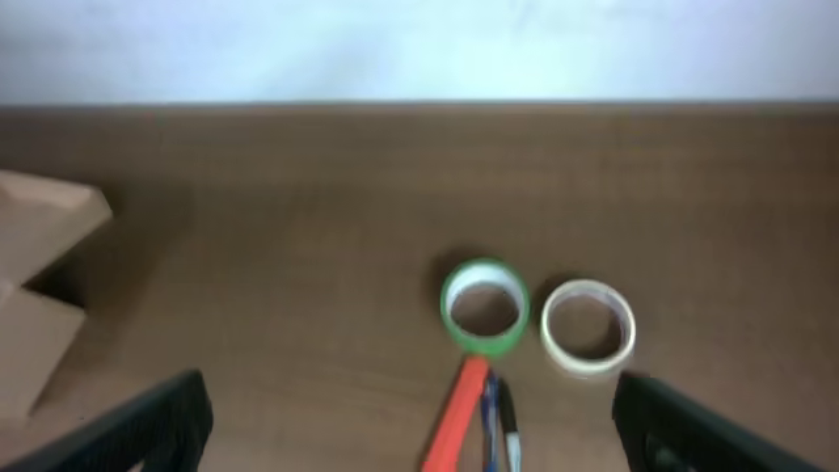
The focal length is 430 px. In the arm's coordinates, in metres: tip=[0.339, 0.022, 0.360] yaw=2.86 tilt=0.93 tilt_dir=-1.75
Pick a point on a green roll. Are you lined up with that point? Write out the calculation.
Green roll: at (481, 273)
Spot straight below the gripper: (469, 448)
Offset right in the picture ≈ 0.024 m
Offset up in the picture ≈ 0.172 m
Picture right, in the arm's axes = (cos(yaw), sin(yaw)) = (cos(2.86), sin(2.86)) = (-0.961, 0.278)
Picture up, in the arm's axes = (-sin(yaw), cos(yaw)) = (-0.278, -0.961)
Move = offset right × picture right + offset up × picture up = 0.024 × (-0.961, 0.278) + 0.172 × (-0.278, -0.961) = (-0.071, -0.159) m
Target = tip + move = (0.339, 0.022) + (-0.071, -0.159) = (0.268, -0.137) m
Distance to move = √((-0.071)² + (-0.159)²) = 0.174 m
Lined up (within 0.02 m)? 0.174 ≥ 0.02, so no
